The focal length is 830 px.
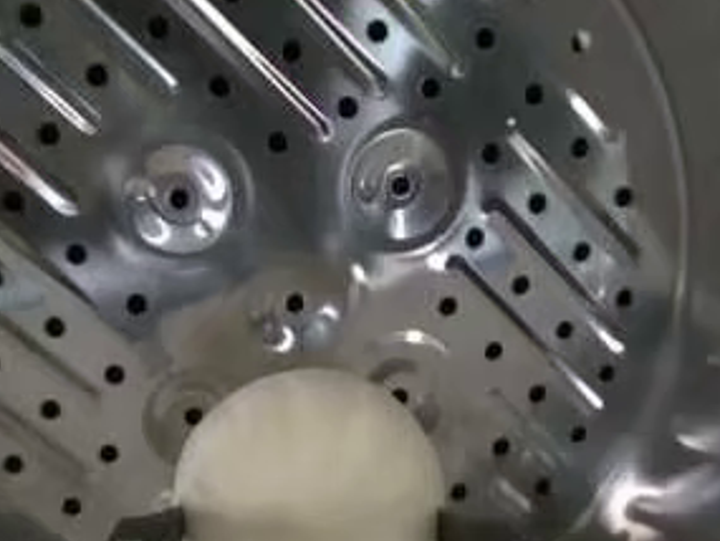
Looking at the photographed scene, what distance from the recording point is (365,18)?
260mm

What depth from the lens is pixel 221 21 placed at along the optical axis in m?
0.249

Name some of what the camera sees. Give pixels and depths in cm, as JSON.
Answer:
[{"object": "bare perforated floor", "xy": [289, 145], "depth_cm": 26.1}]

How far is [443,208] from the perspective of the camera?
0.279m

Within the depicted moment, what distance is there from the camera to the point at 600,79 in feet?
0.928

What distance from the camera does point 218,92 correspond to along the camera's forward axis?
0.829 ft

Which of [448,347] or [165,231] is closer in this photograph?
[165,231]

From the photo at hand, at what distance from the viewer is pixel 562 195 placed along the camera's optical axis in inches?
11.37

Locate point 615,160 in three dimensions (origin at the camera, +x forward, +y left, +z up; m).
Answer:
(0.290, -0.084, 0.036)

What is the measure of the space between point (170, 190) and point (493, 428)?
14.1 cm

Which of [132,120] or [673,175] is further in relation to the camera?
[673,175]

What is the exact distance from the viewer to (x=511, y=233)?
28.7 centimetres

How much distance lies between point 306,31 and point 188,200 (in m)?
0.062

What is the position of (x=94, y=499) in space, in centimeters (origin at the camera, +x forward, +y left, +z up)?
(26.7, 9.0, -7.7)

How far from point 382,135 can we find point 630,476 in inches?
5.91

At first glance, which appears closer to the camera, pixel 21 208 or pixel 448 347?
pixel 21 208

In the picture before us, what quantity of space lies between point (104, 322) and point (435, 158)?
0.390ft

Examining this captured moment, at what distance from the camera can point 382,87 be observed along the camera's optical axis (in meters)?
0.266
